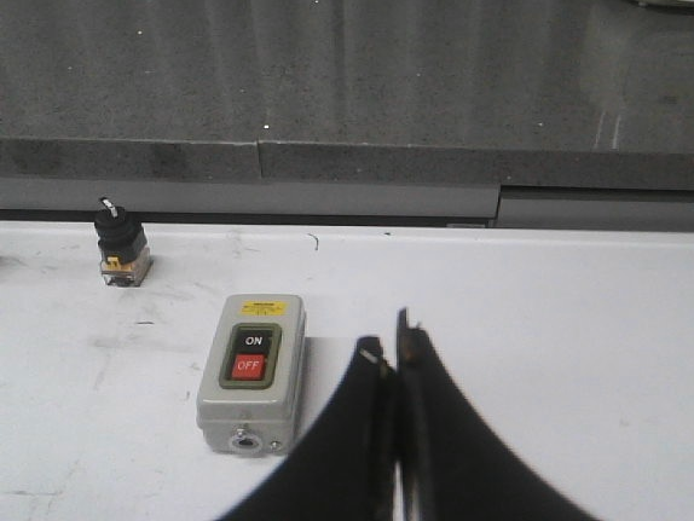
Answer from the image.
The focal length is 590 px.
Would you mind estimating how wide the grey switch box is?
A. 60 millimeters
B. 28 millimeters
A
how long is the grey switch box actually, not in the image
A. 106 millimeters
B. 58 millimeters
A
